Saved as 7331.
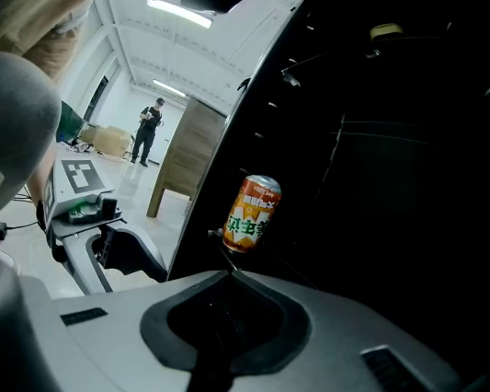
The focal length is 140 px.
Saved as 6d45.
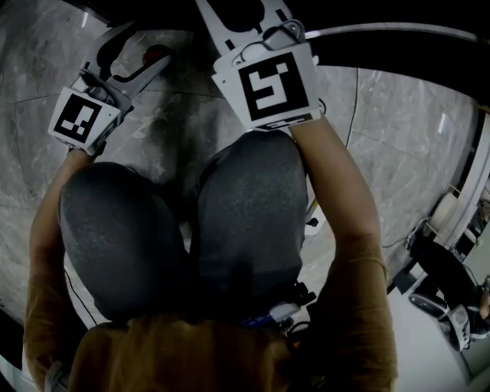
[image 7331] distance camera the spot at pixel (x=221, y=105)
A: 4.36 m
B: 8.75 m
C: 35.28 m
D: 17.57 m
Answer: A
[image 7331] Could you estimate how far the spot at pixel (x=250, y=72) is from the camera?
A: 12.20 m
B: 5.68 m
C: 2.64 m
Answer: C
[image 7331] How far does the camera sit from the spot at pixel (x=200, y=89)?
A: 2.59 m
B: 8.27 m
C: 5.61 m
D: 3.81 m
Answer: D
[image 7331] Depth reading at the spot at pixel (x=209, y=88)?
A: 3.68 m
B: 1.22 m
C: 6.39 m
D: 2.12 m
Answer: A
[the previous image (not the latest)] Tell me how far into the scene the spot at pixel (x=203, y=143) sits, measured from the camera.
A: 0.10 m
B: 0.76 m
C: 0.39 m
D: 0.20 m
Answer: B
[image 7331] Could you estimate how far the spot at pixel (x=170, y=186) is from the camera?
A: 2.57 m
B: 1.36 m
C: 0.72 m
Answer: C
